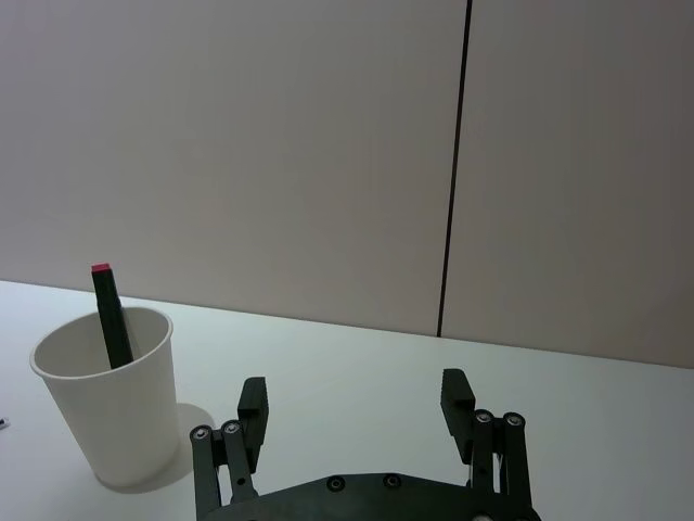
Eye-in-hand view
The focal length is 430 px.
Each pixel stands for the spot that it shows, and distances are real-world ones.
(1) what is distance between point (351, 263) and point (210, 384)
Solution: A string stretched from point (351, 263) to point (210, 384) would measure 8.0 inches.
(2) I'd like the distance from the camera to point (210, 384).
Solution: The z-distance from the camera to point (210, 384) is 17.1 inches.
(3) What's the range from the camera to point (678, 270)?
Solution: Measured from the camera, point (678, 270) is 16.5 inches away.
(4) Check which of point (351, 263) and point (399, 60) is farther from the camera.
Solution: When point (351, 263) and point (399, 60) are compared by camera distance, the farther is point (351, 263).
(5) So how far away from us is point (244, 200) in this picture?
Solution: Looking through the camera, point (244, 200) is about 19.8 inches away.
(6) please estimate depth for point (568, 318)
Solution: Relative to the camera, point (568, 318) sits at a depth of 18.4 inches.
